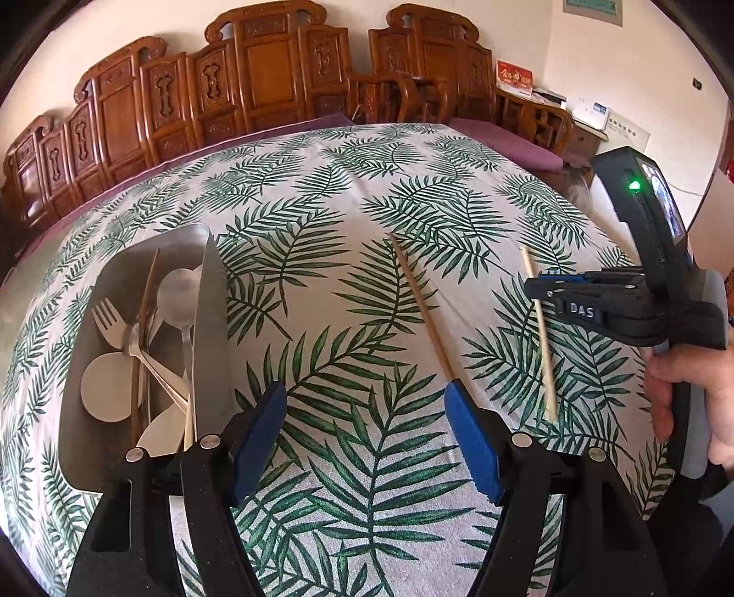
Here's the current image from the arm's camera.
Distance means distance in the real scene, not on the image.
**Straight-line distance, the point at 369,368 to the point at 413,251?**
12.9 centimetres

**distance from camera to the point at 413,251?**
26.0 centimetres

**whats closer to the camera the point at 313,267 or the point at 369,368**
the point at 369,368

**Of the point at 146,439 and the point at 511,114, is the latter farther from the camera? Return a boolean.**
true

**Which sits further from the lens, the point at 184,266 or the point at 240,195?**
the point at 240,195

